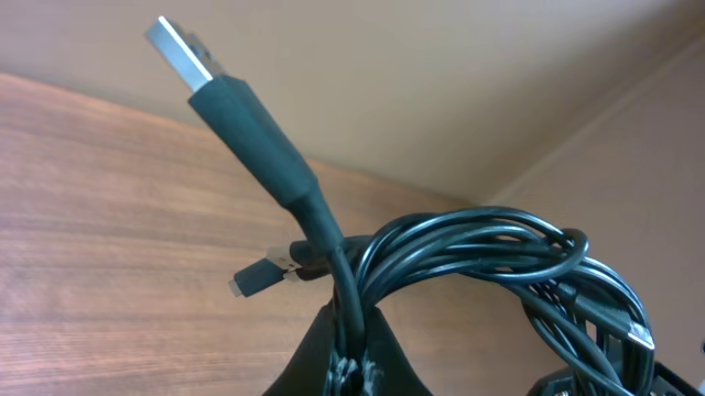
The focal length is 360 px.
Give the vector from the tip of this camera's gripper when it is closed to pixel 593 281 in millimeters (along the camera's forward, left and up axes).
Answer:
(9, -72, 10)

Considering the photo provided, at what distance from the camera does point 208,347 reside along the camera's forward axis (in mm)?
390

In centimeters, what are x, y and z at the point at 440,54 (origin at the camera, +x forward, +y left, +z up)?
(62.1, -15.2, 25.3)

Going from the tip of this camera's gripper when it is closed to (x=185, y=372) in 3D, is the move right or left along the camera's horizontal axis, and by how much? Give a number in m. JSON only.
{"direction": "left", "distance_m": 0.171}

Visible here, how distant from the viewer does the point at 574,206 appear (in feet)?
2.795

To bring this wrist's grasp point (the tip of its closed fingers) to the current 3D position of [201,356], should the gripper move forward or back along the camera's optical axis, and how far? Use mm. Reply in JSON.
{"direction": "forward", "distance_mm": 285}

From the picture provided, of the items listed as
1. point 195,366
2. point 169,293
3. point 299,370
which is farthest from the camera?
point 169,293

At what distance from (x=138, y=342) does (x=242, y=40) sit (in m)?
0.416

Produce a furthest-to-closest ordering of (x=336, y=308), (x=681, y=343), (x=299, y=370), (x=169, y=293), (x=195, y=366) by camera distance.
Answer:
(x=681, y=343), (x=169, y=293), (x=195, y=366), (x=336, y=308), (x=299, y=370)

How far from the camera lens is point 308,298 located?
1.662 feet

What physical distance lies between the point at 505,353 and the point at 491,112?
49.1 cm

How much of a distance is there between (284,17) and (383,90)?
0.219 metres

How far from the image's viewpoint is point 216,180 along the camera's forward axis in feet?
1.794

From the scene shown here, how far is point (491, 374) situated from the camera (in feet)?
2.033

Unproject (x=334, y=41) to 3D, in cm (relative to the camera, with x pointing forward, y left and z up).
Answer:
(55.6, 2.9, 24.7)

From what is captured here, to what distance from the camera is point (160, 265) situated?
0.417 m

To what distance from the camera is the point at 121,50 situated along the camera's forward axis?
0.488 metres

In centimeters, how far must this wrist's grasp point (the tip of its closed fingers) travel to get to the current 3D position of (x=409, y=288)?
57.1

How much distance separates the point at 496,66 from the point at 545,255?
2.182 feet

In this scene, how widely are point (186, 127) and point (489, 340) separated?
66.6 centimetres

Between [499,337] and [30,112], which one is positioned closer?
[30,112]

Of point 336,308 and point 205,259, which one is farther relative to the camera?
point 205,259

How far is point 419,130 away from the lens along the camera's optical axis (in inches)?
29.72

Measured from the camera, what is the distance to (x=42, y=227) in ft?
1.222

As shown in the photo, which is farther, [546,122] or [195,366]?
[546,122]

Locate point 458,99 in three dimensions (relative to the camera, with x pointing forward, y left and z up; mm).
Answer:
(714, -212, 200)

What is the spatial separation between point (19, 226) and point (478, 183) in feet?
2.997
